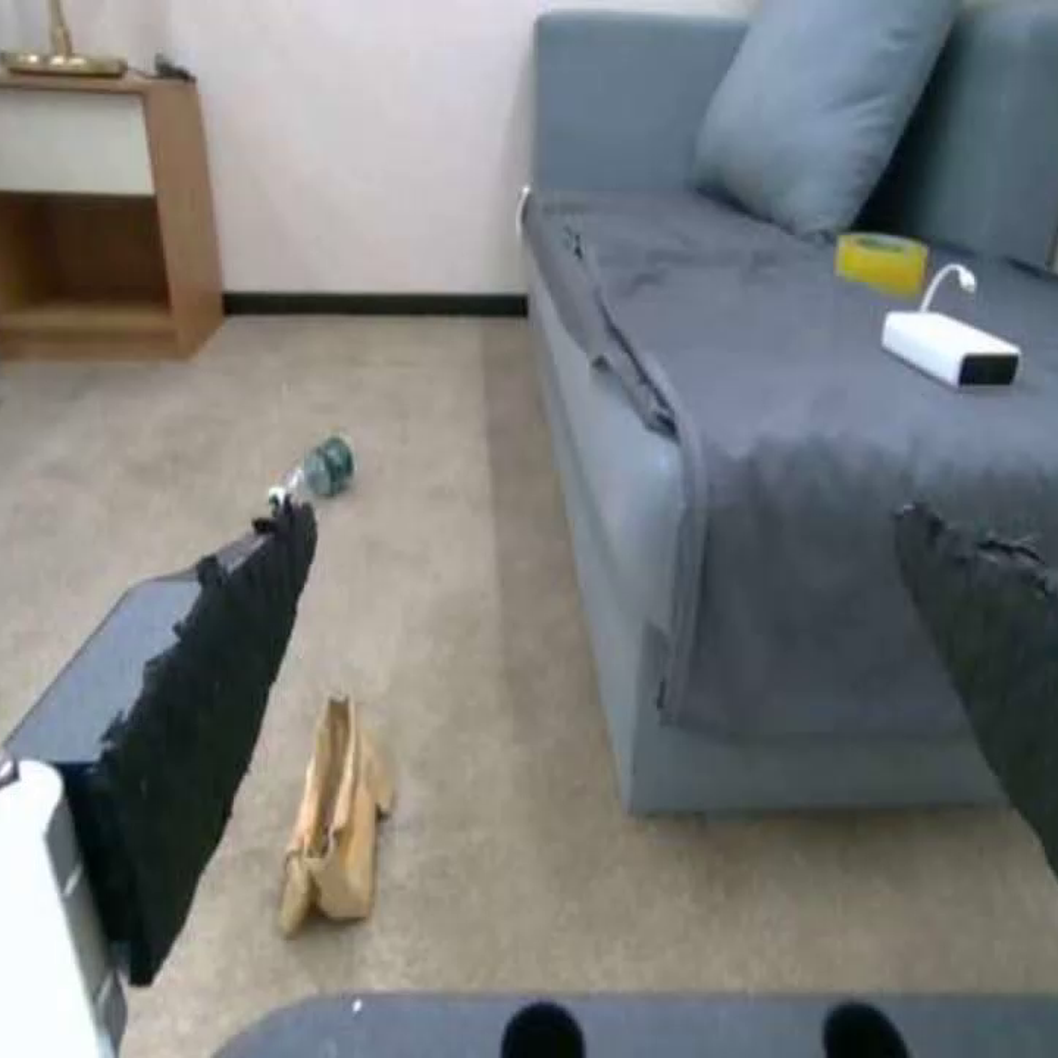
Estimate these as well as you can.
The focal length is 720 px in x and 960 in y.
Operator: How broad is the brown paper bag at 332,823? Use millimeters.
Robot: 74
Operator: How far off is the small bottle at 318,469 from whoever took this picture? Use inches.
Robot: 45.1
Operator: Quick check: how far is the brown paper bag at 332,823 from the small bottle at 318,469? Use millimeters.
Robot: 619
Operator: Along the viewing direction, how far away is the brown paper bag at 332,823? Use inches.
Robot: 24.3
